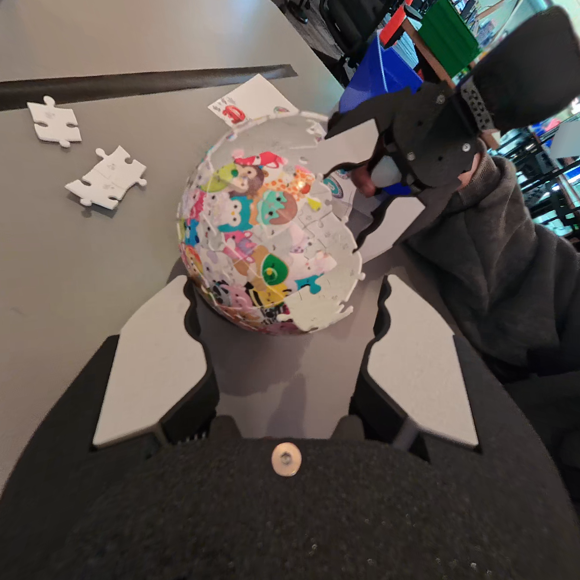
> How far does the spot at <266, 62> lie from the point of view of this shot?
0.379 meters
> How far does the part-built ball at <266, 232> lie from the point of view of this shot?
0.105 meters
> What's the depth to the spot at <301, 119>?
0.122 meters
